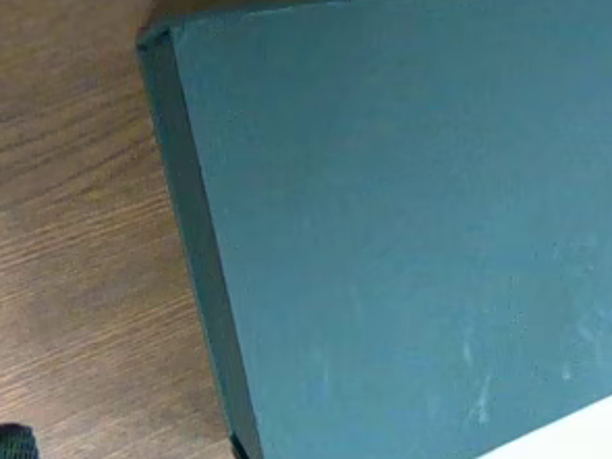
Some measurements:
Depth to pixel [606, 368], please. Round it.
28cm.
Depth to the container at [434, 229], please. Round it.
24cm.
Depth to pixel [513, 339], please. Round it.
26cm.
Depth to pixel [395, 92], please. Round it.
22cm.
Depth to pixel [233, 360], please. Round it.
24cm.
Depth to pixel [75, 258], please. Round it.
28cm.
